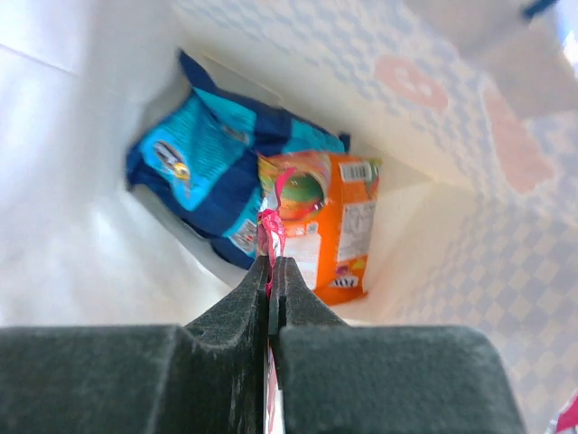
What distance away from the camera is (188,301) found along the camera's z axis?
1.055 ft

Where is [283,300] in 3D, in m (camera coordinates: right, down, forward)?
(-0.002, 0.022, 0.095)

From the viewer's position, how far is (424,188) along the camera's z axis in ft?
1.16

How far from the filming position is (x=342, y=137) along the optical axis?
1.168 ft

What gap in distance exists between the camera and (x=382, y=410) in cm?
3.0

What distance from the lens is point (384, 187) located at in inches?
14.55

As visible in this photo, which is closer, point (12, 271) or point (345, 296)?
point (12, 271)

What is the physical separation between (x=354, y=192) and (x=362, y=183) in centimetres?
1.2

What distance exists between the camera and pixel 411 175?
0.35 meters

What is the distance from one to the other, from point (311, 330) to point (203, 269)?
1.065 ft

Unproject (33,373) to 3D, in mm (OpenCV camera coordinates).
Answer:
(-23, 14, 31)

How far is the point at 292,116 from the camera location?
33.2cm

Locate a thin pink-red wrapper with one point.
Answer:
[269, 231]

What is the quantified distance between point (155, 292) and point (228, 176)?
0.12 meters

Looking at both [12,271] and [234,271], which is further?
[234,271]

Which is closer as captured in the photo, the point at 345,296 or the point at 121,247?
the point at 121,247

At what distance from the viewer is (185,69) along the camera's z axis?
0.33 m

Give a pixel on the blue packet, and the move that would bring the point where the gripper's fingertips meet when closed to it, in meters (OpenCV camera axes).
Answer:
(203, 172), offset (-0.069, -0.058, 0.159)

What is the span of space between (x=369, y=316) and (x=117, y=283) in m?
0.26
